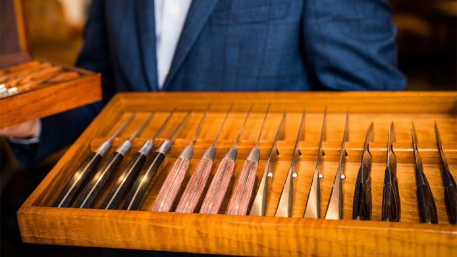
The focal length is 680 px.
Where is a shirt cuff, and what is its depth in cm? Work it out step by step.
Location: (28, 140)
Endpoints: (12, 142), (41, 132)
Apparent span = √((41 − 12)² + (142 − 132)²) = 31 px
True span ≈ 5.5 cm
Distance = focal length × true span / apparent span = 680 × 5.5 / 31 = 120.6 cm
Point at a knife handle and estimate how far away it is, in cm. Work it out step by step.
Location: (143, 181)
Endpoints: (127, 209), (160, 152)
Apparent span = √((160 − 127)² + (209 − 152)²) = 66 px
True span ≈ 7.8 cm
Distance = focal length × true span / apparent span = 680 × 7.8 / 66 = 80.4 cm
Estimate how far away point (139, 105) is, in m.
1.064
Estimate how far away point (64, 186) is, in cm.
82.6
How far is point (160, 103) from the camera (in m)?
1.055
